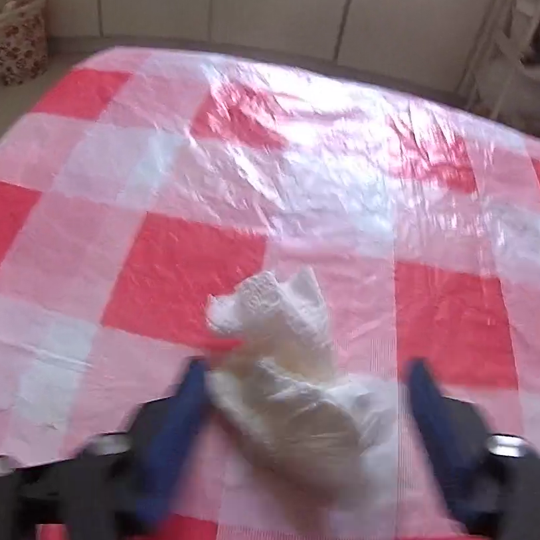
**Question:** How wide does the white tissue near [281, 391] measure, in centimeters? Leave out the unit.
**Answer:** 3.6

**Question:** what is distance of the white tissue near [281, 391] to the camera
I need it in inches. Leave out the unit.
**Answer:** 4.3

